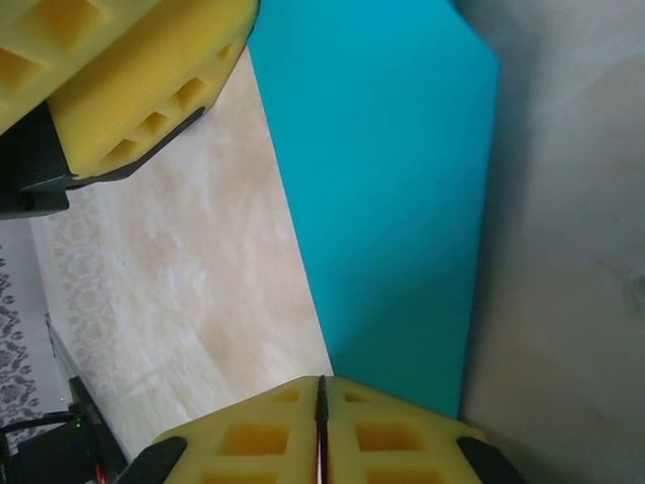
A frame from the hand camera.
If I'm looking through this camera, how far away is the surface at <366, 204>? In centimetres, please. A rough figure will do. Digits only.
7

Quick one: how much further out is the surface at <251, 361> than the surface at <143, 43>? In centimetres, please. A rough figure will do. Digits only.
4

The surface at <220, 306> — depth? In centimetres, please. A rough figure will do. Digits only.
14

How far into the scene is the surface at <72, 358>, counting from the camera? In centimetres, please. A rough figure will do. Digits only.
48

